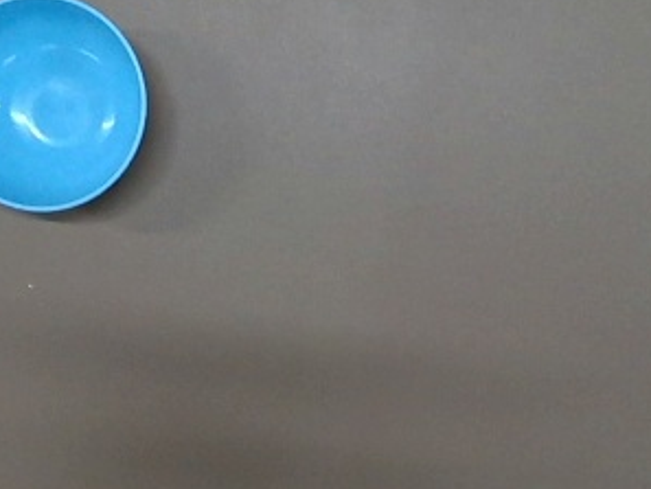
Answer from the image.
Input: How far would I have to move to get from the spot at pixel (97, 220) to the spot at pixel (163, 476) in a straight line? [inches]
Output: 7.3
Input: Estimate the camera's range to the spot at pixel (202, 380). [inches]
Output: 23.0
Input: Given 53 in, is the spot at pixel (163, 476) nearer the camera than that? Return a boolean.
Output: True
